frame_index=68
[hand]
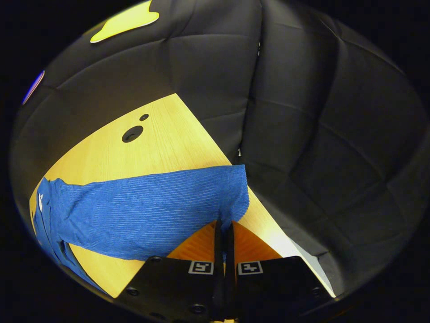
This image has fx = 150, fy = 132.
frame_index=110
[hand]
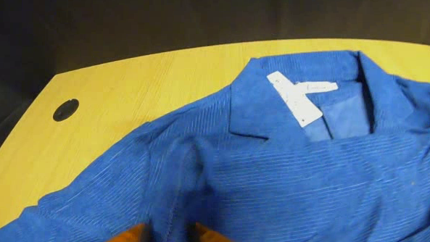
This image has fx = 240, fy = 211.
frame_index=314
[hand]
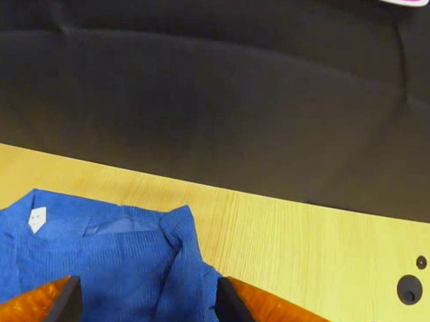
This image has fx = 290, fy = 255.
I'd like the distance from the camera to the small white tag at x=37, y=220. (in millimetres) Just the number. 307
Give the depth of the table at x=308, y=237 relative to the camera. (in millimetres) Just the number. 343
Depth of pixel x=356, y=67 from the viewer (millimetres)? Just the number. 215
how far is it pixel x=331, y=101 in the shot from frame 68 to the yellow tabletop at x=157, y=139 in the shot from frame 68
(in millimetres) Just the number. 456
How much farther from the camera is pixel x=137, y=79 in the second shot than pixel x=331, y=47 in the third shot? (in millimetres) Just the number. 147
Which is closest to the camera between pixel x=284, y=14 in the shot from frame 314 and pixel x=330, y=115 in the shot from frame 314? pixel x=284, y=14 in the shot from frame 314
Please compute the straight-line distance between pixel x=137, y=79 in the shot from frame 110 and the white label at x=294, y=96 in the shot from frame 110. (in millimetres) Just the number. 242
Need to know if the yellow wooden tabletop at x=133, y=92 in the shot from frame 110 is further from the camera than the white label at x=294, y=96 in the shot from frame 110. yes
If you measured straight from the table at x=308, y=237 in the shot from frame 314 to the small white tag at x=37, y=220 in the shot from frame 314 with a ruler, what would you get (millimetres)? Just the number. 364
